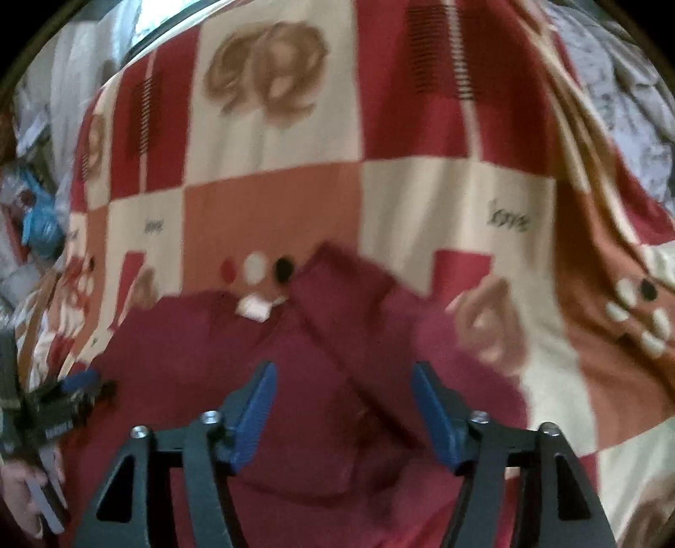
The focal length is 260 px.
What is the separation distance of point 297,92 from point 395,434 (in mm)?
354

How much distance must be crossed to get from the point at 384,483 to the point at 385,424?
0.04 meters

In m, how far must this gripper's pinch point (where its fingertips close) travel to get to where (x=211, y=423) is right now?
0.07

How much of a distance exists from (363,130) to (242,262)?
211 mm

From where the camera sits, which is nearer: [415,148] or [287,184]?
[415,148]

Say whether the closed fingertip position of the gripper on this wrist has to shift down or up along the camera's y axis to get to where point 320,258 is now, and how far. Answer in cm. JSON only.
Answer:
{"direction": "up", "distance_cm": 8.0}

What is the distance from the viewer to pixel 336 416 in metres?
0.18

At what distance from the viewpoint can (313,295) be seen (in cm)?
27.9

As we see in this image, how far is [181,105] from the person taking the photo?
0.838 feet

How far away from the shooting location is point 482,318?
0.25 m

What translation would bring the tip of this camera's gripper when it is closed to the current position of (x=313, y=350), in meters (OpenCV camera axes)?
(-0.026, 0.014, 0.118)

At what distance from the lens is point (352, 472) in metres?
0.15

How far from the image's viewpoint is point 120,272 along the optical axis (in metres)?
0.35

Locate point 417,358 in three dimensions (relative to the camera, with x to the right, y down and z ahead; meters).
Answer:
(0.048, 0.038, 0.155)

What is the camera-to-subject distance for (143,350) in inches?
10.21

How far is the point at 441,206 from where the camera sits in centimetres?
24.0

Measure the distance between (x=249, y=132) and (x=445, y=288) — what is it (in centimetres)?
29.0

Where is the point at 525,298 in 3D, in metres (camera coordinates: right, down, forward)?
(0.212, 0.001, 0.243)

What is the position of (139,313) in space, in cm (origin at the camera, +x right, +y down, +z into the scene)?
(-29.4, 2.3, 30.0)

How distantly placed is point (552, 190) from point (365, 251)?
233 mm

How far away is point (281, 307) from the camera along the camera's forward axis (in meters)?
0.29

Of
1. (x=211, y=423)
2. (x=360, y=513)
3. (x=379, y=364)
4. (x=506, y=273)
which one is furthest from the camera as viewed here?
(x=506, y=273)

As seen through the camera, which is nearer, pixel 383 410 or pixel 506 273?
pixel 383 410

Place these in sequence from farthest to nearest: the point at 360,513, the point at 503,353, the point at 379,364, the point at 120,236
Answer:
1. the point at 120,236
2. the point at 503,353
3. the point at 379,364
4. the point at 360,513

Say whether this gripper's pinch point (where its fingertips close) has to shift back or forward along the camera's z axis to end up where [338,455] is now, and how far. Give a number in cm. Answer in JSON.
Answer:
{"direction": "forward", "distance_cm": 2.8}

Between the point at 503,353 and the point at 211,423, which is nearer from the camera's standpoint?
the point at 211,423

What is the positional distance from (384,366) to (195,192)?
321mm
